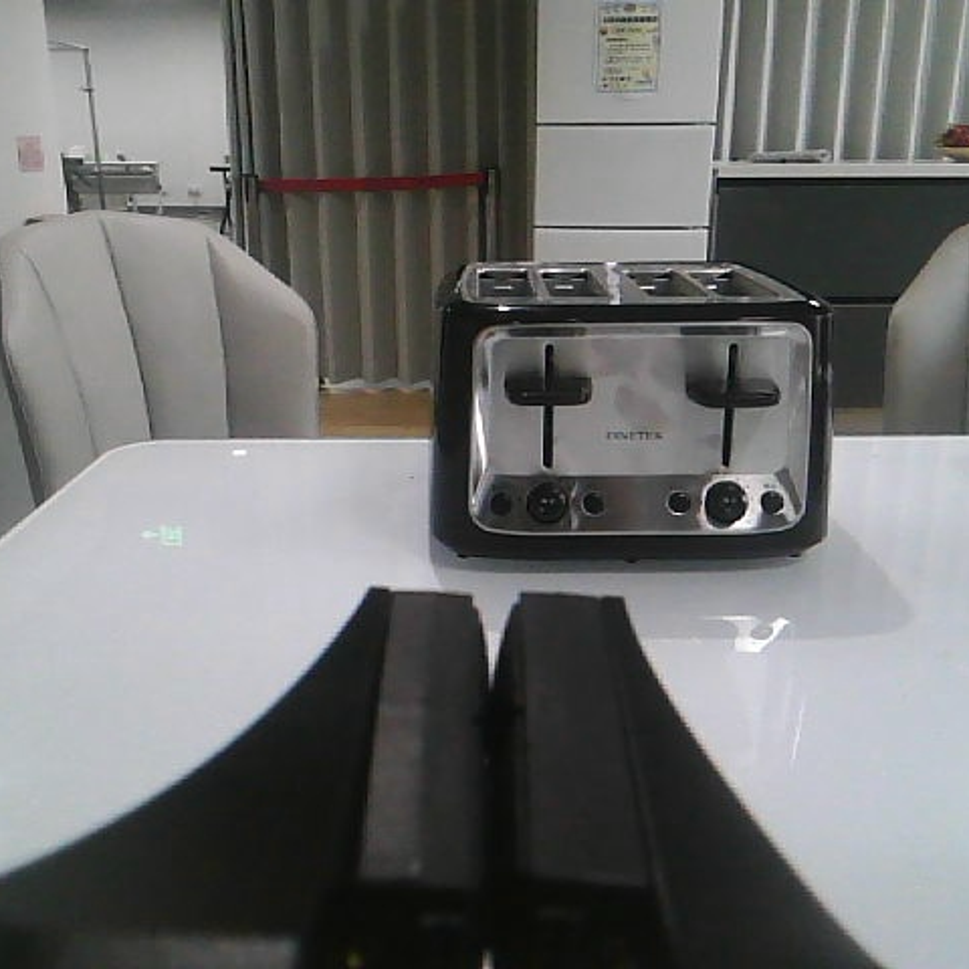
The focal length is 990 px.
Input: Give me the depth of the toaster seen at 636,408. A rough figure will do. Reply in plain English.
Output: The z-distance from the camera to the toaster seen at 636,408 is 63 cm.
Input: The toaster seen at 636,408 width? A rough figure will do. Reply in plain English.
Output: The breadth of the toaster seen at 636,408 is about 25 cm.
